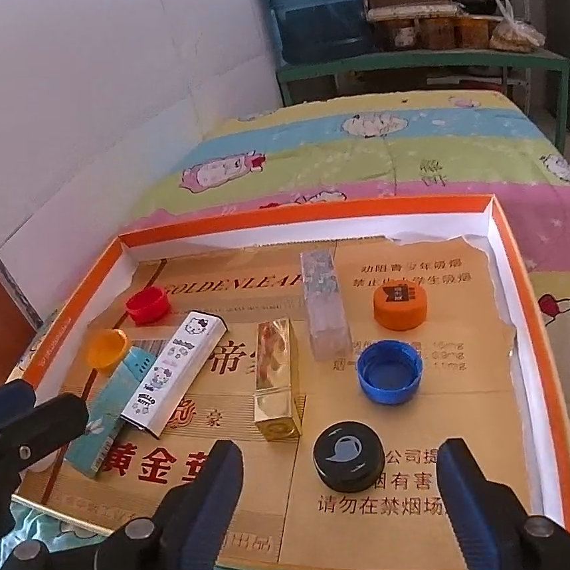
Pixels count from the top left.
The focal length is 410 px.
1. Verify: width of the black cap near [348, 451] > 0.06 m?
no
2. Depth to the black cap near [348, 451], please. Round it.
16 cm
